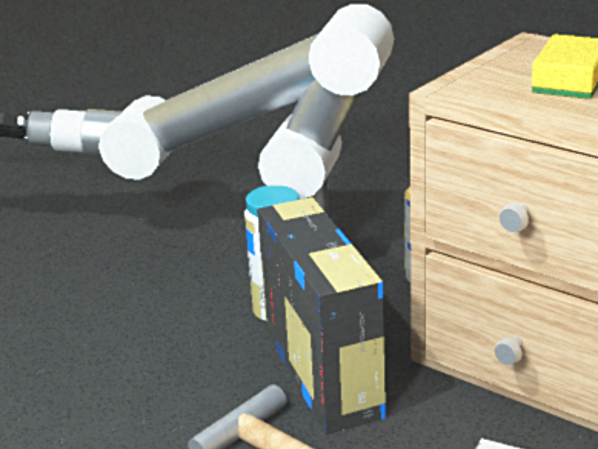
Operator: distance from camera to the sponge located at column 571, row 66 in cm? Digits only.
Robot: 100.4
Operator: What's the distance from my viewpoint to the surface at column 537, row 317 in cm? Digits only.
Robot: 103.8
Operator: depth of the surface at column 518, row 257
Measure in cm. Digits only.
Robot: 102.3
Operator: How far into the scene is the surface at column 254, row 311, counting from the camera in cm? Digits only.
Robot: 128.3
Operator: How far into the scene is the surface at column 564, row 349, counting from the camera in cm? Digits only.
Robot: 103.2
